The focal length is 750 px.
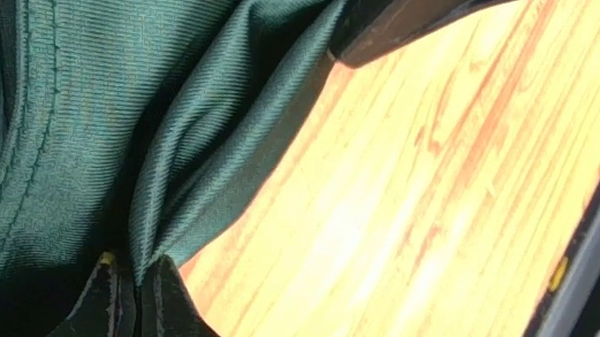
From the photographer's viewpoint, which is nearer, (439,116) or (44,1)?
(44,1)

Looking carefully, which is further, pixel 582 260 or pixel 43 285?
pixel 582 260

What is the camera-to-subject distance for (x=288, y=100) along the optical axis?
14.6 cm

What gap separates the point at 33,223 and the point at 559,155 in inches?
6.74

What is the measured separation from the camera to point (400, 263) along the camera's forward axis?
0.683ft

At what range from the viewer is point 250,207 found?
17.2 centimetres

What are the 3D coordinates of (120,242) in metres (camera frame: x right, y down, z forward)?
(-0.035, 0.014, 0.141)

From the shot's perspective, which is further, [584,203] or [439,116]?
[584,203]

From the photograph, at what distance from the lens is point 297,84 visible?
0.15 metres

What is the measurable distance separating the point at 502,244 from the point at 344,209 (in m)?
0.07

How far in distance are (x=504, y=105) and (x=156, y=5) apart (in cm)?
12.5

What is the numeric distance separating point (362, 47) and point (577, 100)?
0.11 meters

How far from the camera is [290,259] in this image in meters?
0.18

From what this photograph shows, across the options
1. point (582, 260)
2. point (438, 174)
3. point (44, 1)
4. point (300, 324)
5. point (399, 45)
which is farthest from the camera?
point (582, 260)

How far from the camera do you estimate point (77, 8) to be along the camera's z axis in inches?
4.64

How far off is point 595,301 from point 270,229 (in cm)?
15.3

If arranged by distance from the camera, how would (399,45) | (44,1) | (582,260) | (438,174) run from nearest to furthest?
(44,1)
(399,45)
(438,174)
(582,260)

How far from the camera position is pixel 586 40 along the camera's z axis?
0.796 ft

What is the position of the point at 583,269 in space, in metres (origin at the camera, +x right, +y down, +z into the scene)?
(0.092, 0.034, 0.274)

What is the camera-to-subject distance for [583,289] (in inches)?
10.96

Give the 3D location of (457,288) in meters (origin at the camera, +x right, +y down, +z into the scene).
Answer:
(0.043, 0.034, 0.225)

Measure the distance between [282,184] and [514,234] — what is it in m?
0.09

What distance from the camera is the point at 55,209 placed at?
0.13 metres
